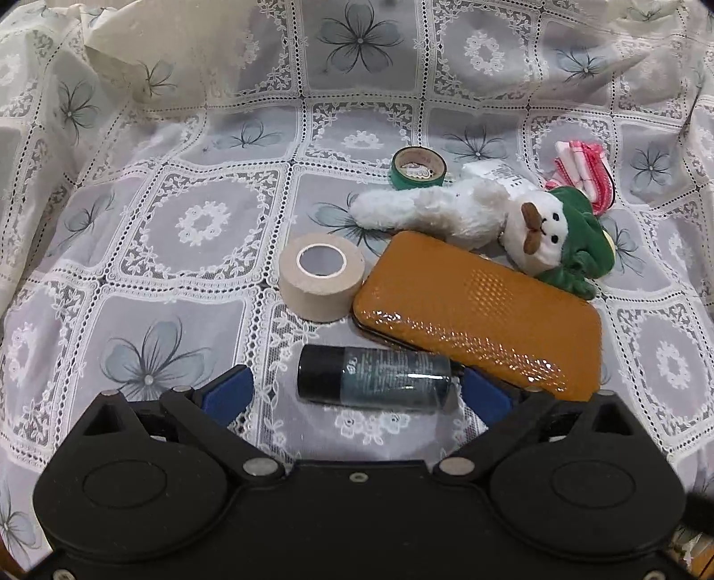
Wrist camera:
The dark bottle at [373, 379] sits 5.5 in from the camera.
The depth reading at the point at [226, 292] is 7.4 in.
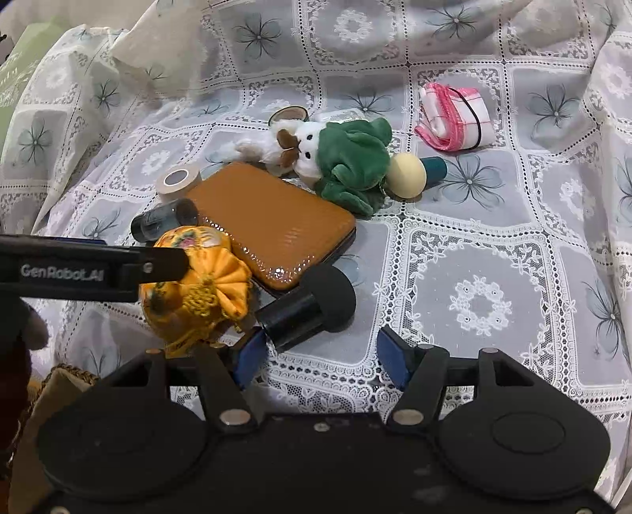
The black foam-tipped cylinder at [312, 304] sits 6.1 in from the camera.
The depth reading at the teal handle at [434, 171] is 9.1 in.
